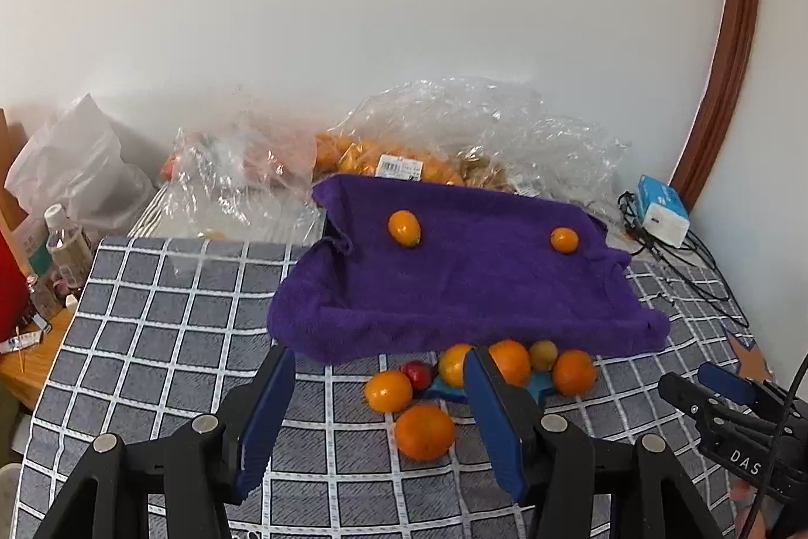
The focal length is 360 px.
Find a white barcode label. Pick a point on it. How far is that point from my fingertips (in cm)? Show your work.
Where the fingertips would meet: pixel (378, 354), depth ≈ 13.1 cm
White barcode label: pixel (396, 167), depth ≈ 45.6 cm
Ahead = object depth − fingertip depth = 45.6 − 13.1 = 32.5 cm
Right of the fingertips ≈ 2.2 cm
Down from the fingertips ≈ -15.6 cm
Total distance = √(ahead² + right² + down²) = √(32.5² + 2.2² + (-15.6)²) = 36.1 cm
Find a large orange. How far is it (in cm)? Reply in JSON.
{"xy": [513, 360], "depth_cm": 24.7}
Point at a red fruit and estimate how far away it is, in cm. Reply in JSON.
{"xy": [419, 373], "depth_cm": 25.2}
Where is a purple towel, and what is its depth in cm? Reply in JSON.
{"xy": [484, 275], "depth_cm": 35.4}
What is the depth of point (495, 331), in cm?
27.1
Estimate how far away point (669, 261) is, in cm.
43.2
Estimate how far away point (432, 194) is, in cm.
41.9
